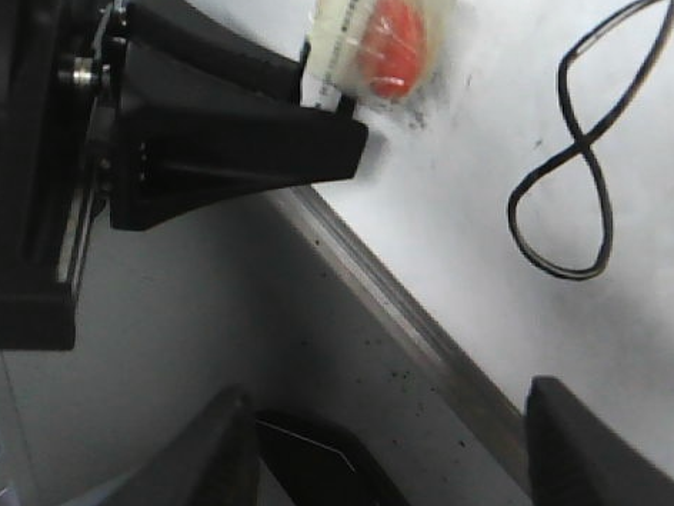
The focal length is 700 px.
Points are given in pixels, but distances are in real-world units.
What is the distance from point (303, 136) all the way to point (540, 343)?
9.6 centimetres

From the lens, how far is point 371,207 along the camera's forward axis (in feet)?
0.82

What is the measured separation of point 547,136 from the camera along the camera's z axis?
189 mm

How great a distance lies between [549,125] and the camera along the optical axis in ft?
0.61

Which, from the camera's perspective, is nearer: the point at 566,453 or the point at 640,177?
the point at 566,453

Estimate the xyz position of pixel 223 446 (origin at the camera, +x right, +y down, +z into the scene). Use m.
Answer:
(-0.015, 0.025, 0.094)

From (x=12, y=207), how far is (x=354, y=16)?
110mm

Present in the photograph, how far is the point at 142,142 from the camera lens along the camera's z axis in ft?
0.64

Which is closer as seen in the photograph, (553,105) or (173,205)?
(553,105)

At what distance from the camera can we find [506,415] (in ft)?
0.75

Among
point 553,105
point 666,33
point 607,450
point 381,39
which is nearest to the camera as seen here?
point 607,450

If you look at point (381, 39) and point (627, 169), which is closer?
point (627, 169)

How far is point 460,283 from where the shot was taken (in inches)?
8.99

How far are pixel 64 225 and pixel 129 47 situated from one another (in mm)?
52

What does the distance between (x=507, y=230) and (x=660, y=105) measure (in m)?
0.06

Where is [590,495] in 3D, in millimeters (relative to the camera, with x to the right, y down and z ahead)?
(29, 27, 78)

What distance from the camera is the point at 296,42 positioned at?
251 mm

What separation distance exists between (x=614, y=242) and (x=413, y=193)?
0.07 m

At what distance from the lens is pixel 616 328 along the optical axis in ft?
0.63

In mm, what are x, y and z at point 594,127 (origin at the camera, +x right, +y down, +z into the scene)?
(67, -33, 178)

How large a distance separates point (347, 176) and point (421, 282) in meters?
0.05

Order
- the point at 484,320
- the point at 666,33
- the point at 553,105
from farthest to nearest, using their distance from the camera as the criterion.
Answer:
the point at 484,320 → the point at 553,105 → the point at 666,33

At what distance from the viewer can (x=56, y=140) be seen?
6.68 inches
